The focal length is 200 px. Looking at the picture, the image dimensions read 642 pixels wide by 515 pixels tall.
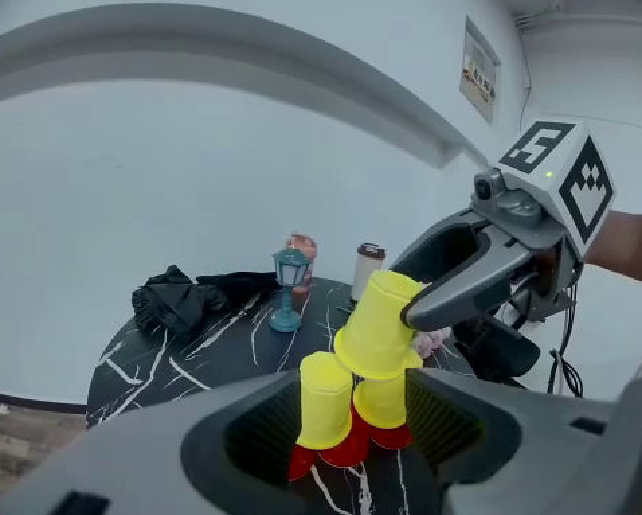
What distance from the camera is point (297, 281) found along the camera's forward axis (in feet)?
1.404

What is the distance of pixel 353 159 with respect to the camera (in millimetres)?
764

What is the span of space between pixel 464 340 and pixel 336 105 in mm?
1432

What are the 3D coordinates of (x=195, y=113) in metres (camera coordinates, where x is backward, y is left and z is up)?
(-0.507, 0.388, 0.432)

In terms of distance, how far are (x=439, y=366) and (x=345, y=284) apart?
462mm

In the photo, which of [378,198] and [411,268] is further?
[378,198]

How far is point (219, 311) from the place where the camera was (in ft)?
1.543

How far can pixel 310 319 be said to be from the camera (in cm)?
50.7

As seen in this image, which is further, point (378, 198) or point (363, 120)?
point (378, 198)

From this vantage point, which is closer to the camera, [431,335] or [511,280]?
[511,280]

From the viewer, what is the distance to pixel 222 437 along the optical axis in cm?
4.2

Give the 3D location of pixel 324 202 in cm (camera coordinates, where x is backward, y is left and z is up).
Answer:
(-77.4, -1.1, 21.3)

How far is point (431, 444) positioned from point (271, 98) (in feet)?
2.691

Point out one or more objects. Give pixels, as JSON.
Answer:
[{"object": "counter", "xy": [165, 366]}]

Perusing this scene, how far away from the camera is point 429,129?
33.02 inches

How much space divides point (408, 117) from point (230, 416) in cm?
110.2

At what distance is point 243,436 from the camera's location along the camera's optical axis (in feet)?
0.166

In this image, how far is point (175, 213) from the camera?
575mm
